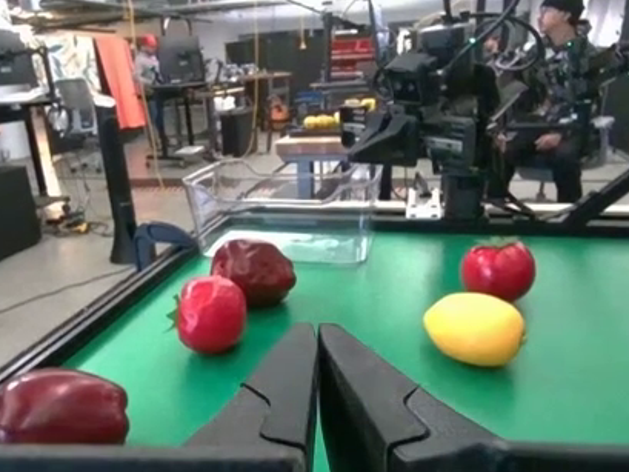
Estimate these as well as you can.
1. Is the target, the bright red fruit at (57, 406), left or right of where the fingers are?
Left, as far as I can tell.
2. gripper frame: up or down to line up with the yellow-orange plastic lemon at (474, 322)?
The gripper should go down.
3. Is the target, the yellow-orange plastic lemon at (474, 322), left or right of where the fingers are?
Right, as far as I can tell.
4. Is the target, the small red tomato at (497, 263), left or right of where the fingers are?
Right, as far as I can tell.
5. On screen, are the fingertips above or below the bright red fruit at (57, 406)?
The fingertips appear above the bright red fruit at (57, 406) in the picture.
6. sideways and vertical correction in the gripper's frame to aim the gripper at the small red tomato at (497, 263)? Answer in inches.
Move 7.9 in to the right and 4.1 in down.
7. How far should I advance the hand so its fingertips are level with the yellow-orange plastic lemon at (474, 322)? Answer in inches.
9.8 in or so.
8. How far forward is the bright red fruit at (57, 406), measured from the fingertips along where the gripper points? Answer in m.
0.152 m in the pointing direction.
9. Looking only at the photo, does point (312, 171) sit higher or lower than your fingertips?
Point (312, 171) is higher in the photo.
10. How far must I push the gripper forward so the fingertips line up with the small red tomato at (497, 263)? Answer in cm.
Close to 34.5 cm.
